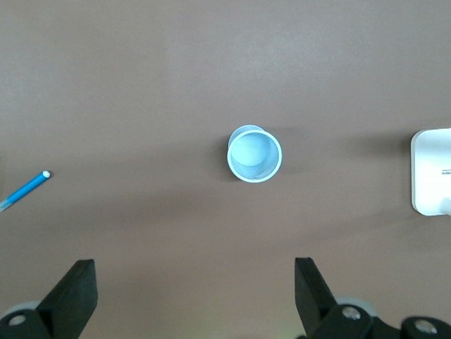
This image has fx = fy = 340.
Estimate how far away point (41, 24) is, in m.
0.632
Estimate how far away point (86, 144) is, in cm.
66.2
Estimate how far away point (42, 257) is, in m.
0.694
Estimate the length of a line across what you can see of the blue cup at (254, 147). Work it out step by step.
Actual size: about 9.6 cm
Edge pixels: (254, 125), (254, 182)
Size in pixels = 182 - 125 = 57 px
